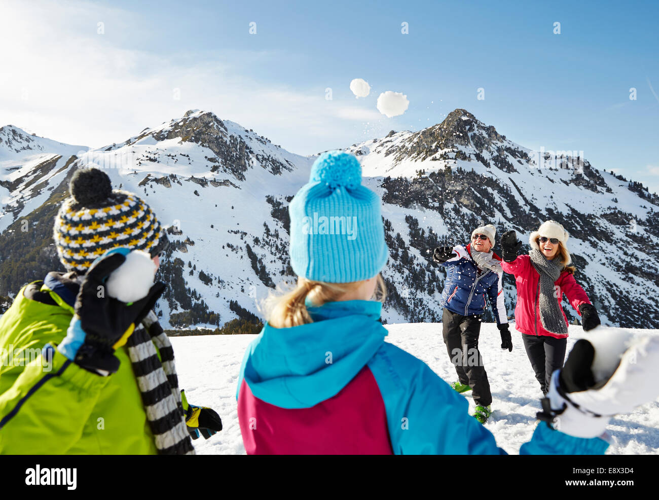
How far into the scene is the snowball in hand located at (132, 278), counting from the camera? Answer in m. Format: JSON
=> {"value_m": 0.769}
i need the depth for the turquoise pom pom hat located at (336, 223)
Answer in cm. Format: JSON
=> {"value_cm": 80.1}
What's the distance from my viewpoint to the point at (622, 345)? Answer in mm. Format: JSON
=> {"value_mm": 643}
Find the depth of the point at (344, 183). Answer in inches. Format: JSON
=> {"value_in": 32.0}
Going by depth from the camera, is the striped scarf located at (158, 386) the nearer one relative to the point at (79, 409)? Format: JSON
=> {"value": false}
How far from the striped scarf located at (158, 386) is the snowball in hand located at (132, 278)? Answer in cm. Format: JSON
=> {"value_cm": 27.8}
